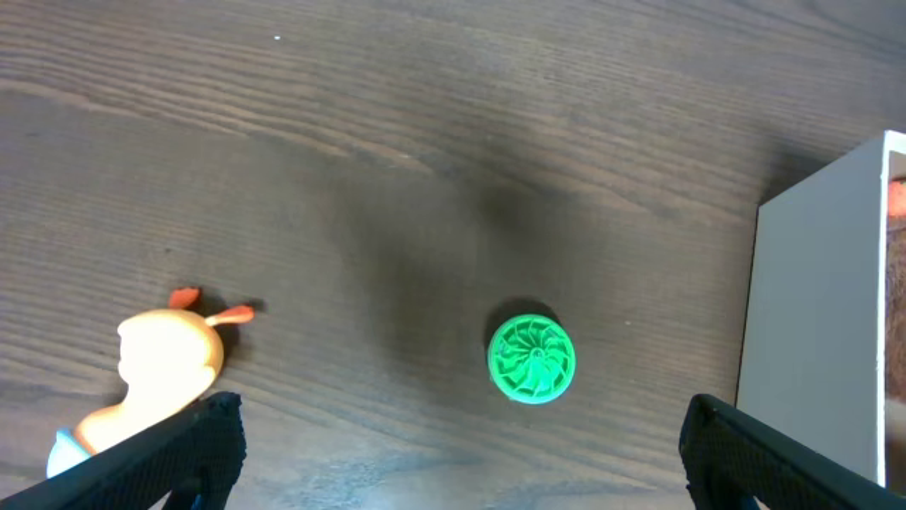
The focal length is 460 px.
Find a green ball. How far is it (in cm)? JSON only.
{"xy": [532, 357], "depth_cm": 26.8}
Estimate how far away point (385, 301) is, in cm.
30.2
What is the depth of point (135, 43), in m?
0.355
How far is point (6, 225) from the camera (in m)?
0.302
